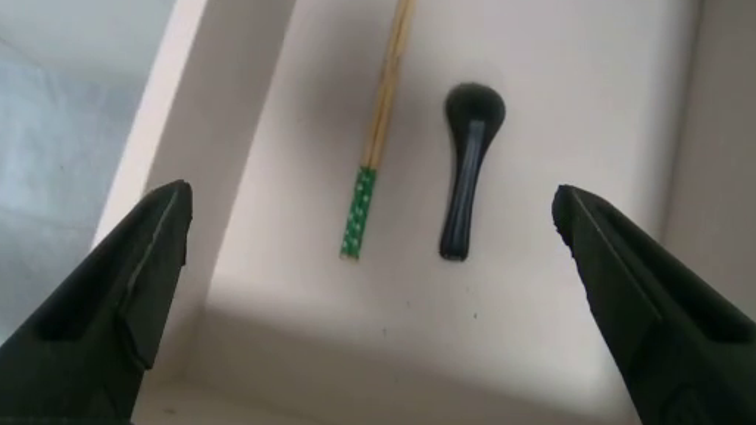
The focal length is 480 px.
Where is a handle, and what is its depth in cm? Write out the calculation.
Location: (455, 237)
Edge pixels: (452, 260), (474, 120)
Apparent size = √((474 - 452)² + (260 - 120)²) = 142 px
Physical size ≈ 10.3 cm
Distance = focal length · physical size / apparent size = 480 · 10.3 / 142 = 34.8 cm
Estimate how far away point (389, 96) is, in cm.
36.7
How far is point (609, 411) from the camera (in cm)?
33.4
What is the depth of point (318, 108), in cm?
37.7
